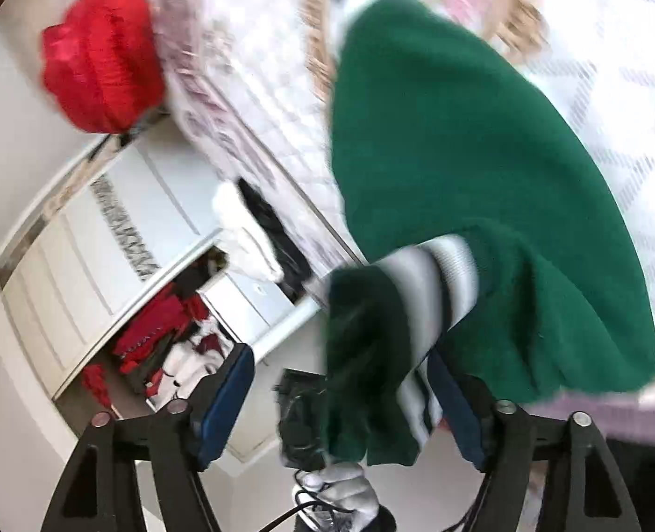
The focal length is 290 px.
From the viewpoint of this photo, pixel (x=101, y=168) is 1.29 metres away.
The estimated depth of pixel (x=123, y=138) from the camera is 1.35 metres.
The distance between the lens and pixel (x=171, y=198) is 1.41 metres.
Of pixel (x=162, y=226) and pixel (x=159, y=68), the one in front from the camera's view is pixel (x=159, y=68).
